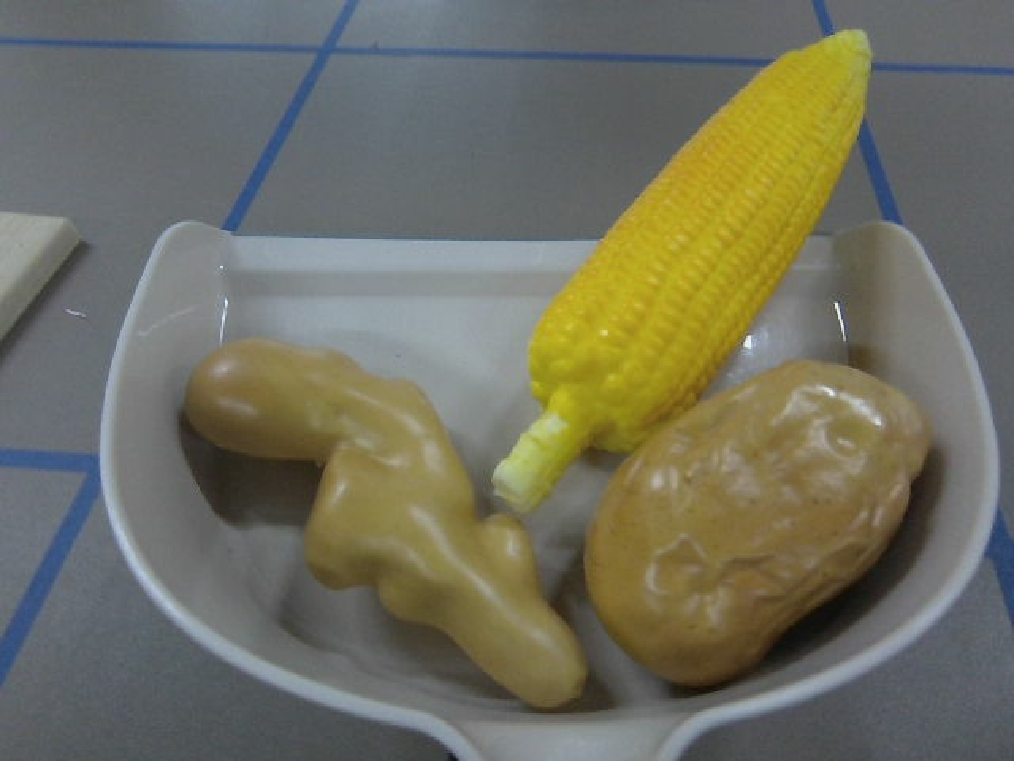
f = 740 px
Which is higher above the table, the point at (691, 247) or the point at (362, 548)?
The point at (691, 247).
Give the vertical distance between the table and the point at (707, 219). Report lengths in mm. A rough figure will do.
101mm.
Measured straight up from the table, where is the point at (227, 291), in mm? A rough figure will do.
68mm.
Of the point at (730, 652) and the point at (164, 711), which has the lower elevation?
The point at (164, 711).
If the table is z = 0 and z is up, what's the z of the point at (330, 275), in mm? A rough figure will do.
68mm.
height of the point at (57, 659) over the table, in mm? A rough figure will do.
0mm.
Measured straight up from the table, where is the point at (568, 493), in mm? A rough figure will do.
47mm.
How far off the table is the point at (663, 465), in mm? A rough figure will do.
87mm.
